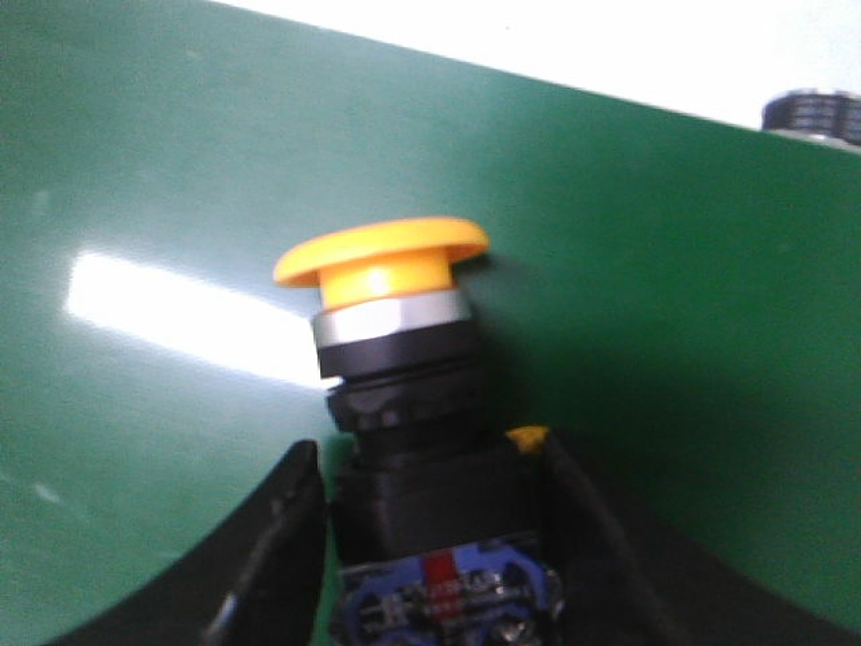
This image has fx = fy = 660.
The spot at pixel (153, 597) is 6.3 cm above the table.
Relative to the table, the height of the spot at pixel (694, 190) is 0.0 cm.
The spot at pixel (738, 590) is 6.3 cm above the table.
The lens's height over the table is 13.6 cm.
